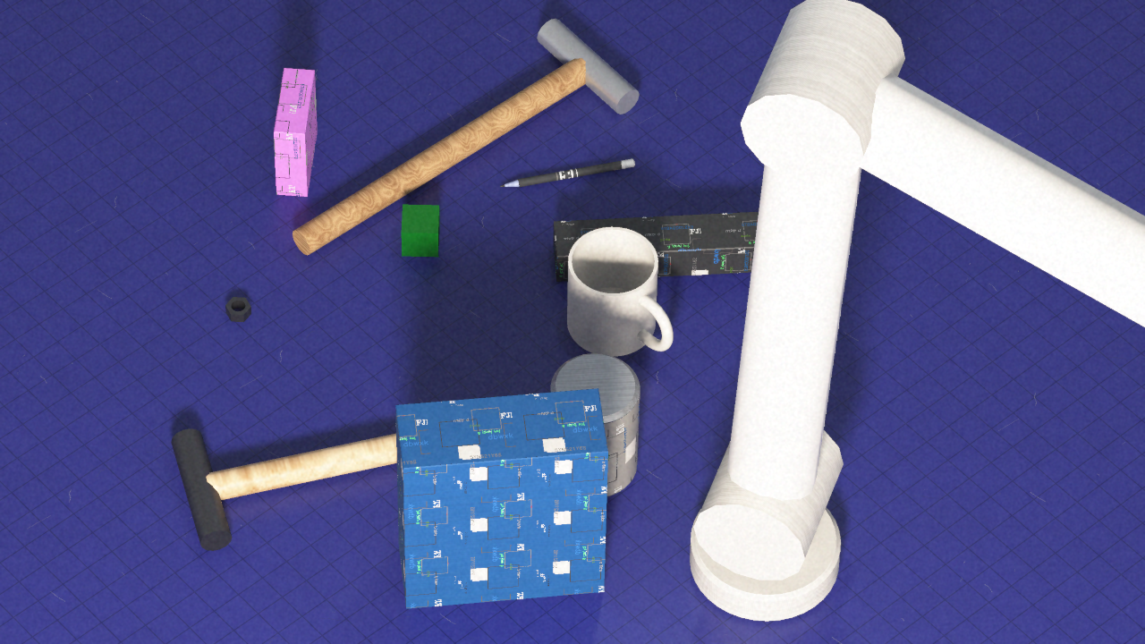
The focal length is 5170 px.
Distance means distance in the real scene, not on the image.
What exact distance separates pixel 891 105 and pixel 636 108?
833 millimetres

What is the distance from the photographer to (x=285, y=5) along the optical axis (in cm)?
467.7

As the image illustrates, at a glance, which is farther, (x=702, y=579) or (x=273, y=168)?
(x=273, y=168)

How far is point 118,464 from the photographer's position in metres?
4.348

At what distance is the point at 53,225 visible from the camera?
4.511m

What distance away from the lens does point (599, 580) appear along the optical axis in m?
4.256

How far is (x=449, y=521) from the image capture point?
4.169m

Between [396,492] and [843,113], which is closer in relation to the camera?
[843,113]

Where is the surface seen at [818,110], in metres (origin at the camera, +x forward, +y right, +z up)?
(3.760, 0.179, 0.154)

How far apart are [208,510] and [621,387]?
14.06 inches

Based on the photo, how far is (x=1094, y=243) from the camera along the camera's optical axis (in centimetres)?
380.4

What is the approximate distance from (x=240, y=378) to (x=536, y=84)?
0.404m

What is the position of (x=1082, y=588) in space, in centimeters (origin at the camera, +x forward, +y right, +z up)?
(428.0, 42.3, -22.0)

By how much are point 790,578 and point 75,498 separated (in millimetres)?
604

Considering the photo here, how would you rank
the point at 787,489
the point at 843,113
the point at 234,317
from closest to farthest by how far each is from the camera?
1. the point at 843,113
2. the point at 787,489
3. the point at 234,317

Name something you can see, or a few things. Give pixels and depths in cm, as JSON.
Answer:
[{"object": "box", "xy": [502, 497], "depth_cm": 415.3}, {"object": "cube", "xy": [420, 231], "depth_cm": 447.1}]

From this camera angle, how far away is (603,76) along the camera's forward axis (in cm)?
459.4

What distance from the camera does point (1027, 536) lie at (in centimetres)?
431.3
